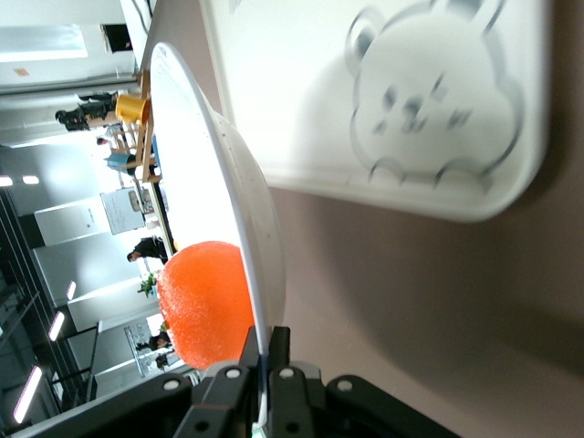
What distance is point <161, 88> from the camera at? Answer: around 23.3 centimeters
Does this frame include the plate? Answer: yes
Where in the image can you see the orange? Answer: <205, 300>
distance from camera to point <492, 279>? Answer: around 17.6 centimeters
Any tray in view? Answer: yes
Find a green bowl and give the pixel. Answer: no green bowl visible
